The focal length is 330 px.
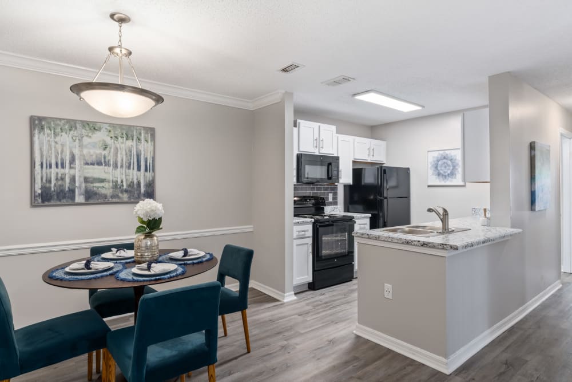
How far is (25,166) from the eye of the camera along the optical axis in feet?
9.52

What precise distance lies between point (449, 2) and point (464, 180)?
194cm

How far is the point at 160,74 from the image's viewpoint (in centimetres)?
331

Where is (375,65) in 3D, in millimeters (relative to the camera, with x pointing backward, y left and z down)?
(-3061, -838, -1177)

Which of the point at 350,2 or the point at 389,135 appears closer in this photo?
the point at 350,2

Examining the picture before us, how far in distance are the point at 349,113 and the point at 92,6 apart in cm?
369

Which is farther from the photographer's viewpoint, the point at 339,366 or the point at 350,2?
the point at 339,366

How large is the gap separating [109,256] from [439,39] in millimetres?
2990

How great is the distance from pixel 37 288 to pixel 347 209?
4.20 meters

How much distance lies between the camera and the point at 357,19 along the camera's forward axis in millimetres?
2227

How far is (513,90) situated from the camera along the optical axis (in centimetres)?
329

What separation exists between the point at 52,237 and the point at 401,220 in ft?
15.3

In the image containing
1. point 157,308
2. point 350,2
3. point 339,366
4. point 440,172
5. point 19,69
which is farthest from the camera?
point 440,172

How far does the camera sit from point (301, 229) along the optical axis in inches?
163

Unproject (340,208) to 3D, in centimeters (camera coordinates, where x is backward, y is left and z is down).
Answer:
(-537, -89, 28)

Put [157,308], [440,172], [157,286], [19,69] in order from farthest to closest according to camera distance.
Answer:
[440,172]
[157,286]
[19,69]
[157,308]

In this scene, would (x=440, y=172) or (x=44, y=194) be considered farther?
(x=440, y=172)

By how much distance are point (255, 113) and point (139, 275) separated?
2.91m

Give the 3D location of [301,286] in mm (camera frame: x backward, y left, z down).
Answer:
(-4254, -205, 1242)

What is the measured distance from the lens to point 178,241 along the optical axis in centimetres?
379

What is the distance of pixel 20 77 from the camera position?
9.45ft

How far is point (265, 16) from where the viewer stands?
2.18 metres

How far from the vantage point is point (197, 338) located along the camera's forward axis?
6.05 ft
